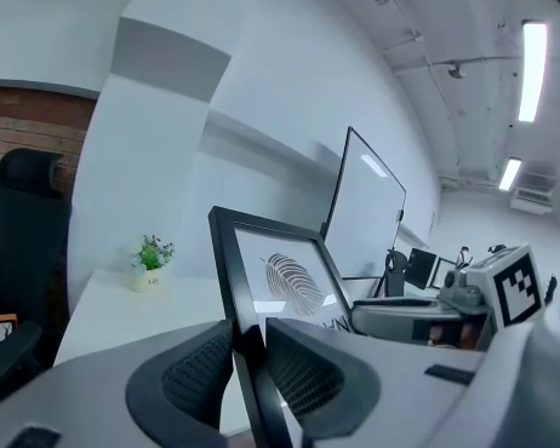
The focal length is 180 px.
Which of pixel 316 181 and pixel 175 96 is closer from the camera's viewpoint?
pixel 175 96

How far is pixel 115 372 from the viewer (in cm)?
3.7

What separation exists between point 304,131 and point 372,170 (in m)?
0.571

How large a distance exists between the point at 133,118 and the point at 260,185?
706mm

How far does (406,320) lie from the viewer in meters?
0.134

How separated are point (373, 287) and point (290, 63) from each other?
265.5cm

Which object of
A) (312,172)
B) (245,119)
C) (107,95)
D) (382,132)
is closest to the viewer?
(107,95)

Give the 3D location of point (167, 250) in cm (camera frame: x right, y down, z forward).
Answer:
(-37.1, 8.7, 53.2)

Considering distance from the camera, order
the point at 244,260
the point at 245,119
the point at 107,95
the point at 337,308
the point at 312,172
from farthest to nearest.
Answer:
the point at 312,172 → the point at 245,119 → the point at 107,95 → the point at 337,308 → the point at 244,260

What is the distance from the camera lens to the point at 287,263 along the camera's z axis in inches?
6.21

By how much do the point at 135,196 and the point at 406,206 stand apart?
9.373 ft

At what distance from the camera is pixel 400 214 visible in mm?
1718

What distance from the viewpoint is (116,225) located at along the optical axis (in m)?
0.489

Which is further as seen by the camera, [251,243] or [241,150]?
[241,150]

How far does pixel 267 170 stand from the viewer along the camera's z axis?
104.7 centimetres

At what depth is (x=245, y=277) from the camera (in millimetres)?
125

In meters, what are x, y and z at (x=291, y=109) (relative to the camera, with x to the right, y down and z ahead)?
(0.079, -0.616, 0.910)

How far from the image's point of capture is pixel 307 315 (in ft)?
0.464

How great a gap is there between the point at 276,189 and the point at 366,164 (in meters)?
0.619

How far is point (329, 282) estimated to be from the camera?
18.0 cm

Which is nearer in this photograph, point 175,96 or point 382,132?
point 175,96

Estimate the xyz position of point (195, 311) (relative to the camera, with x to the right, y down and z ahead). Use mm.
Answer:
(-248, 270, 480)

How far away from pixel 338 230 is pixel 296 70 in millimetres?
959
